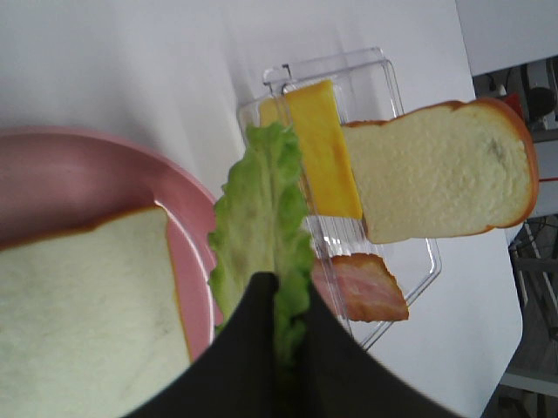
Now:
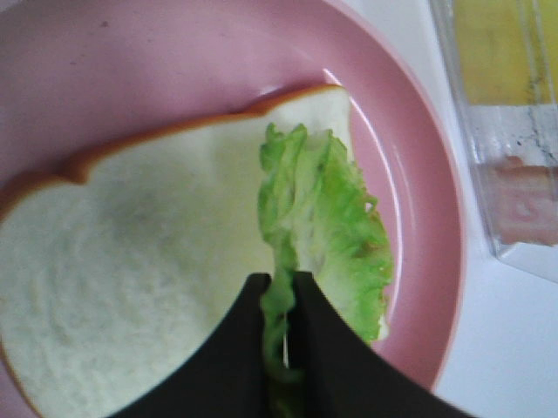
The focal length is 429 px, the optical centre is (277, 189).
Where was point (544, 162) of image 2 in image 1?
[318, 255]
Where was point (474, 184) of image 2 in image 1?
hidden
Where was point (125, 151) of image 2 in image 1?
out of view
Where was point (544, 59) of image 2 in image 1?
[306, 187]
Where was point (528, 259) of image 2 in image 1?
hidden
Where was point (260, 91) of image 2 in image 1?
[97, 210]
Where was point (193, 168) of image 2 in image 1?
[32, 273]
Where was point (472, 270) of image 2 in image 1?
hidden
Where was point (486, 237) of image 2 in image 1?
hidden
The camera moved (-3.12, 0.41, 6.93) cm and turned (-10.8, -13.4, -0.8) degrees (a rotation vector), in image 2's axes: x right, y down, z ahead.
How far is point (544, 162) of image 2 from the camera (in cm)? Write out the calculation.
Same point in image 1: (318, 255)
Lens distortion: small
Without the rotation = (318, 255) rotated by (10.8, 13.4, 0.8) degrees = (422, 176)
Shift in x = 422 - 544 = -122 px
Pixels from centre = 422 - 277 = 145 px
Depth = (focal length * move right - pixels from centre * move ahead) / shift = (429 * (-3.12) - 145 * 6.93) / (-122) = (-1338.48 - 1004.85) / (-122) = -2343.33 / (-122) = 19.2 cm
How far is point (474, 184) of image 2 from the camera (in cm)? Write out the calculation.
Same point in image 1: hidden, so can't triangulate
Estimated depth: about 24.2 cm
